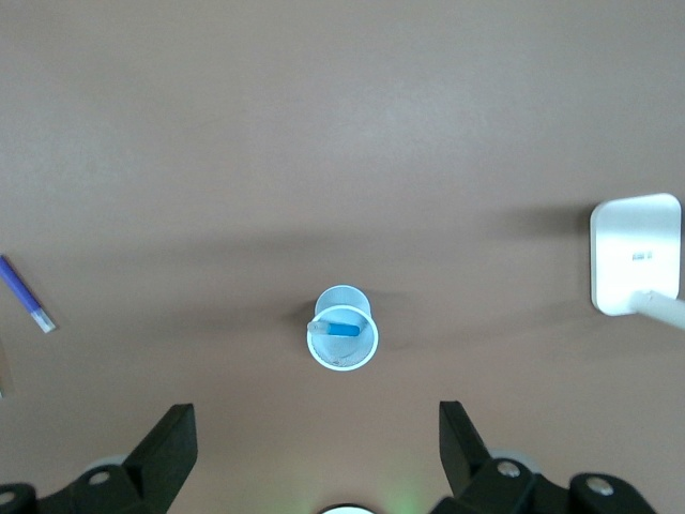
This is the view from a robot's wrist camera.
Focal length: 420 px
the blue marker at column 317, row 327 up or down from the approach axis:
down
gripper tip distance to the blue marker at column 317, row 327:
0.37 m
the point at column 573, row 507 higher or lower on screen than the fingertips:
lower
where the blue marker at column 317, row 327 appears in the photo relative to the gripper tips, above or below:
above
